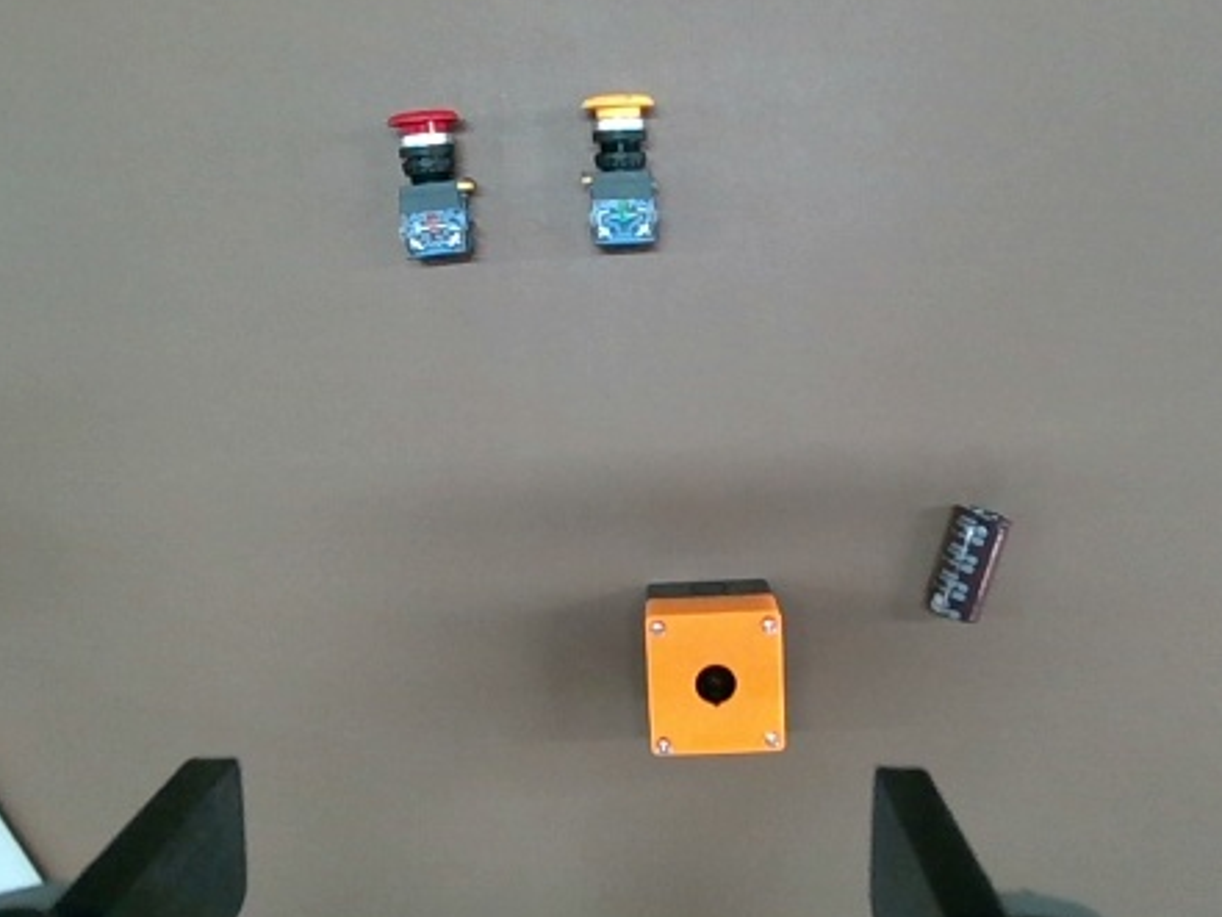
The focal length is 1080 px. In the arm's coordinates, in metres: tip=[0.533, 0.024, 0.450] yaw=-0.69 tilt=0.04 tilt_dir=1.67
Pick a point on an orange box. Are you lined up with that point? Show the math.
Orange box: pixel (716, 635)
Spot straight below the gripper: (634, 436)
Error right in the image ~ 0.043 m
Error up in the image ~ -0.099 m
Image right, in the arm's axes = (cos(yaw), sin(yaw)) = (cos(-0.69), sin(-0.69)) = (0.771, -0.637)
Image up, in the arm's axes = (-sin(yaw), cos(yaw)) = (0.637, 0.771)
Move = error right * image right + error up * image up = 0.043 * (0.771, -0.637) + (-0.099) * (0.637, 0.771) = (-0.030, -0.104) m
New position = tip + move = (0.533, 0.024) + (-0.030, -0.104) = (0.503, -0.080) m
Length of the move = sqrt((-0.030)**2 + (-0.104)**2) = 0.108 m
Lined up (within 0.02 m)? 0.108 >= 0.02, so no
